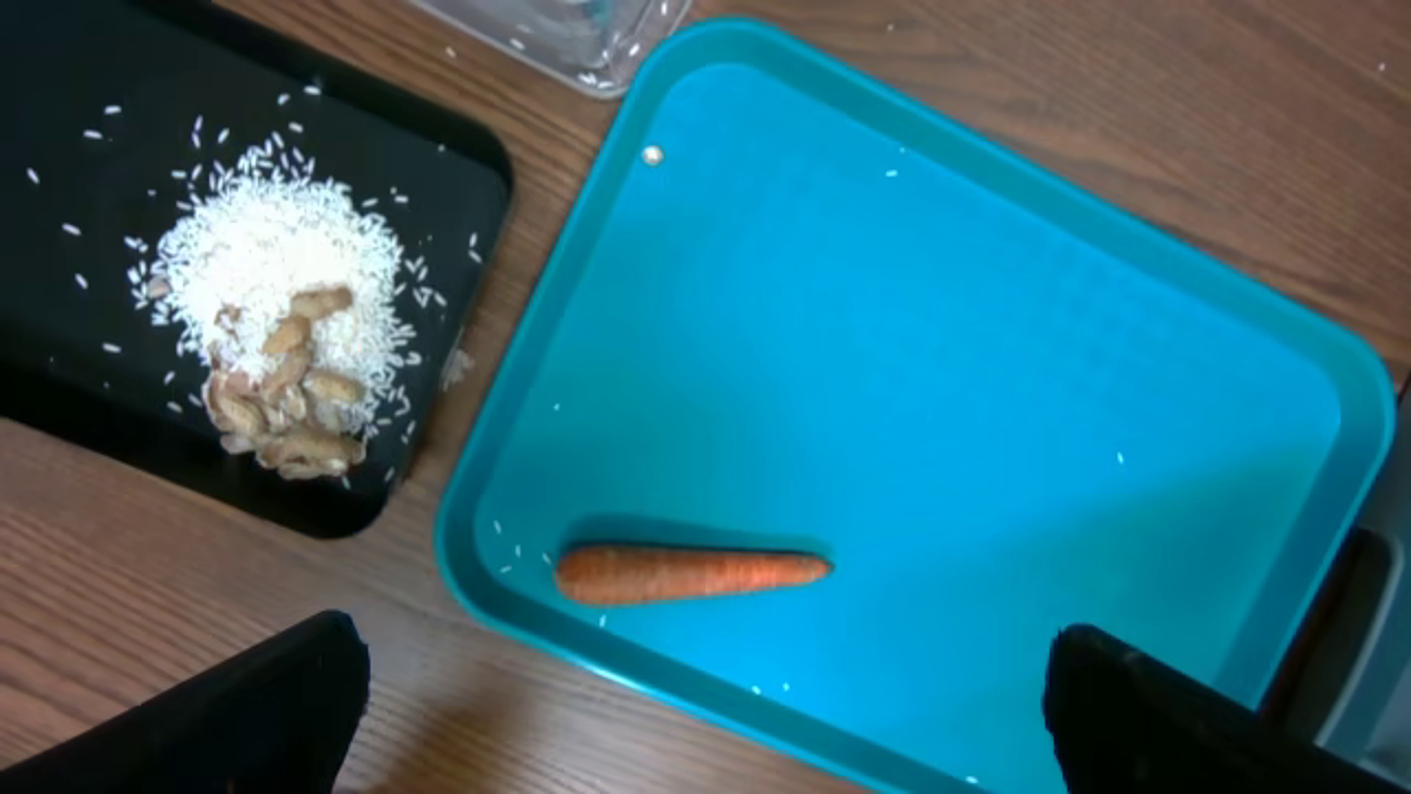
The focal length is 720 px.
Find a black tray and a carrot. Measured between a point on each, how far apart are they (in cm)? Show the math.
Black tray: pixel (91, 153), depth ≈ 31.4 cm
Carrot: pixel (688, 572), depth ≈ 33.1 cm
Offset in the image plane ≈ 32.5 cm
Depth offset = 33.1 - 31.4 = 1.7 cm
Straight-line distance = sqrt(offset in the image plane^2 + depth offset^2) = sqrt(32.5^2 + 1.7^2) = 32.5 cm
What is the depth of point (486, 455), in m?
0.332
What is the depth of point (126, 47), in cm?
31.2
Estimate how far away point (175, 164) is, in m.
0.316
